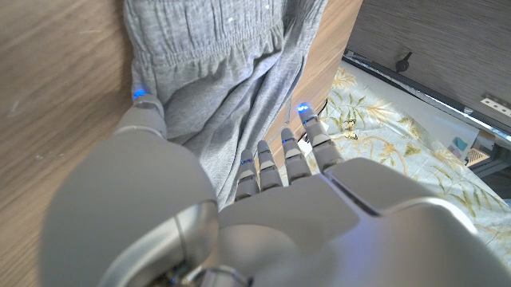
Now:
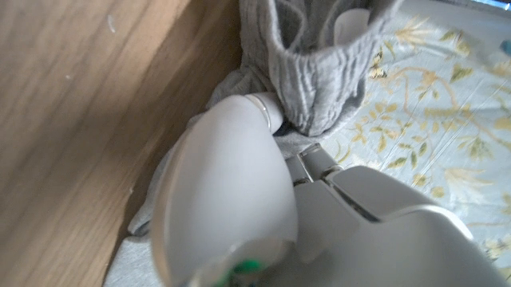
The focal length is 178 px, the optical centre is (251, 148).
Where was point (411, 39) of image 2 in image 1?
[378, 115]
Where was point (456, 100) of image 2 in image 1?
[407, 171]
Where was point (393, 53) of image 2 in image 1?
[364, 122]
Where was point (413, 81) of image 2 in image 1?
[376, 148]
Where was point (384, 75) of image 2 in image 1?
[355, 137]
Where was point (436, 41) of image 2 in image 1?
[395, 121]
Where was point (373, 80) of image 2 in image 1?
[346, 139]
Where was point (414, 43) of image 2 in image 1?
[380, 119]
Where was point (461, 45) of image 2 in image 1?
[413, 130]
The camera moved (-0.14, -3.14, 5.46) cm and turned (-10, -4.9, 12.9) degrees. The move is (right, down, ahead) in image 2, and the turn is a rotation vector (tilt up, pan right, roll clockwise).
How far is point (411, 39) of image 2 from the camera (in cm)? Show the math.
In image 1: (378, 115)
Lens distortion: small, but non-square pixels can throw off triangulation
Depth ≈ 55.1 cm
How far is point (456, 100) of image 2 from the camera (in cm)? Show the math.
In image 1: (407, 171)
Lens distortion: small
Without the rotation = (407, 171) rotated by (10, 4.9, -12.9) degrees = (436, 100)
Shift in x = 436 − 456 = -20 px
Pixels from centre = 436 − 251 = 185 px
Depth = (focal length × move right − pixels from centre × move ahead) / shift = (178 × (-0.14) − 185 × 5.46) / (-20) = (-24.92 − 1010.1) / (-20) = -1035.02 / (-20) = 51.8 cm
